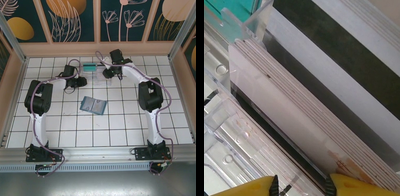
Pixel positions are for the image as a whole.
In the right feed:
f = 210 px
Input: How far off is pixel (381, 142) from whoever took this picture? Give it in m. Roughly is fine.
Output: Roughly 0.09 m.
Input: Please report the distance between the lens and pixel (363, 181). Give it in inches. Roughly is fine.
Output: It's about 3 in away.
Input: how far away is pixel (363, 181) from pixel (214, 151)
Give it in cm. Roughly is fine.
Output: Estimated: 13 cm.
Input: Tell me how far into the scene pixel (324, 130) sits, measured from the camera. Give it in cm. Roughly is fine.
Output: 8 cm from the camera.
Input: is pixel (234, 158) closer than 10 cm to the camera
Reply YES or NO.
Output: NO
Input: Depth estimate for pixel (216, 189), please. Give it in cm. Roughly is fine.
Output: Around 16 cm.
